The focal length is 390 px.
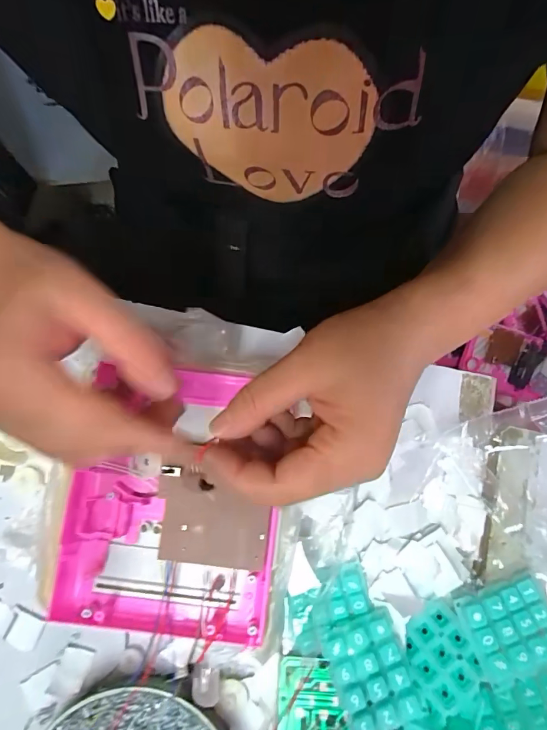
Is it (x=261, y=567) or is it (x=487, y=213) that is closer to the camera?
(x=261, y=567)

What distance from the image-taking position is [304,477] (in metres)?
0.166

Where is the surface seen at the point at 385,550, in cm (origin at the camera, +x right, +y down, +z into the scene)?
(8.1, 13.4, 27.0)

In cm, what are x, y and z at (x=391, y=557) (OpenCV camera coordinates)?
(8.5, 13.8, 26.8)

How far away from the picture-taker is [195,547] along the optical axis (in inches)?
9.70

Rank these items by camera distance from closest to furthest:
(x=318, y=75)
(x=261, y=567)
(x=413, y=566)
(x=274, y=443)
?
(x=318, y=75) → (x=274, y=443) → (x=261, y=567) → (x=413, y=566)

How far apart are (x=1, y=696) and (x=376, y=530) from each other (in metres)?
0.278

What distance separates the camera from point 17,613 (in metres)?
0.270

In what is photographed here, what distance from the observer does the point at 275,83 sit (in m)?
0.179

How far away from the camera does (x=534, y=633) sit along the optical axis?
226 millimetres

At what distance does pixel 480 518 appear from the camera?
271 millimetres

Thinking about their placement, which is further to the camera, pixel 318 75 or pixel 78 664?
pixel 78 664

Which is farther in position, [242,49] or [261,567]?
[261,567]

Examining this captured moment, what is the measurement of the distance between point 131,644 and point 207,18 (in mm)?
361

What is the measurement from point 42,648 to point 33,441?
0.196 meters

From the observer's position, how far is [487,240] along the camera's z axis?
0.228 meters

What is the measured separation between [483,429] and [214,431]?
0.214 metres

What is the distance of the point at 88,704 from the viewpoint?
0.243m

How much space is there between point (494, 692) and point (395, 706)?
0.061 metres

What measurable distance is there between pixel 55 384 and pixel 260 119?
15.3cm

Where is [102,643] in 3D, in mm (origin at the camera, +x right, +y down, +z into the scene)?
(-119, 194, 266)

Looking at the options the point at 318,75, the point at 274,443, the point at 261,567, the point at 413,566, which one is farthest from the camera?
the point at 413,566

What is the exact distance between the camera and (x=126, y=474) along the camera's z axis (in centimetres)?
25.9
